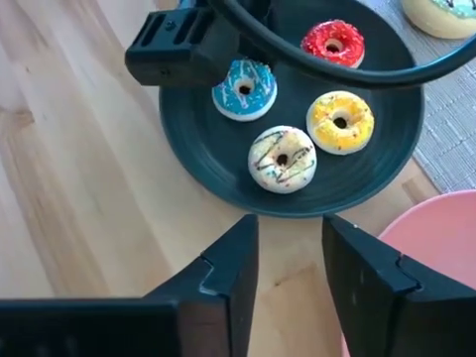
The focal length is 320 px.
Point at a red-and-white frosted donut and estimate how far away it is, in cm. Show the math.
Pixel: (332, 41)
Edges: (309, 31), (364, 51)
Apparent size = sqrt((364 - 309)^2 + (51 - 31)^2) = 59 px
Real size ≈ 4.6 cm
Distance = focal length * real size / apparent size = 320 * 4.6 / 59 = 24.9 cm
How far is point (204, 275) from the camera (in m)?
0.065
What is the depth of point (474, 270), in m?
0.226
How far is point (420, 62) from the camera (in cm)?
27.8
